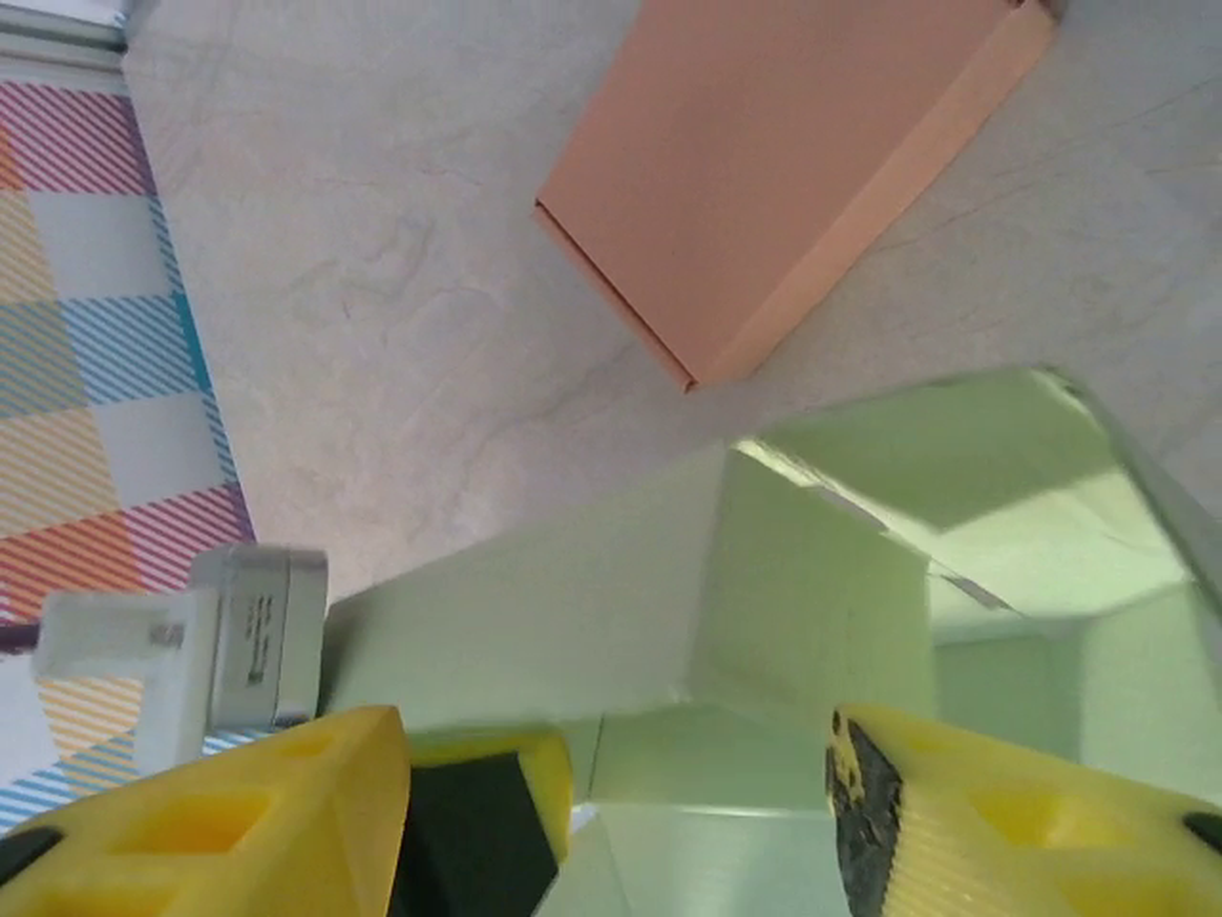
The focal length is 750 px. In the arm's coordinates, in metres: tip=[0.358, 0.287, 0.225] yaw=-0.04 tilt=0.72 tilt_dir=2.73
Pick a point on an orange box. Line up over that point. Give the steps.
Orange box: at (783, 172)
Spot straight below the gripper: (638, 726)
Error right in the picture ≈ -0.061 m (measured parallel to the ground, though from here the point appears right of the landing spot)
Error up in the picture ≈ 0.092 m
Picture right, in the arm's axes = (cos(yaw), sin(yaw)) = (cos(-0.04), sin(-0.04)) = (0.999, -0.040)
Picture up, in the arm's axes = (-sin(yaw), cos(yaw)) = (0.040, 0.999)
Move = error right × picture right + error up × picture up = -0.061 × (0.999, -0.040) + 0.092 × (0.040, 0.999) = (-0.057, 0.094) m
Target = tip + move = (0.358, 0.287) + (-0.057, 0.094) = (0.301, 0.381) m
Length of the move = √((-0.057)² + 0.094²) = 0.110 m
Lined up before moving (within 0.02 m)? 0.110 ≥ 0.02, so no
